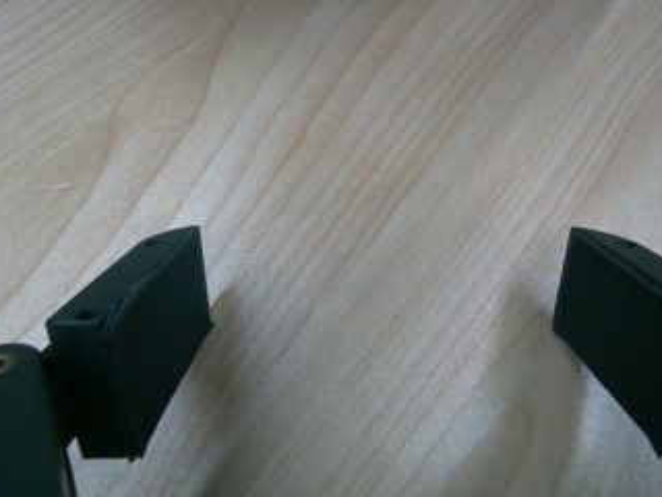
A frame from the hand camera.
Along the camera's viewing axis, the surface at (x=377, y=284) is 10.7 centimeters out.
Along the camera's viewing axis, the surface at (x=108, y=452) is 7.0 centimeters out.
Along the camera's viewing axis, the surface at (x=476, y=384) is 9.6 centimeters out.
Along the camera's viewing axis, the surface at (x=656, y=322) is 6.2 centimeters out.
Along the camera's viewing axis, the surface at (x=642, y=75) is 13.4 centimeters out.
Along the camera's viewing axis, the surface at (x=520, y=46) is 14.0 centimeters out.
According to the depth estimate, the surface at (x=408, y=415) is 9.4 centimeters from the camera.
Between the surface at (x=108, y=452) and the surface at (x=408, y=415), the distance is 5.6 centimeters.
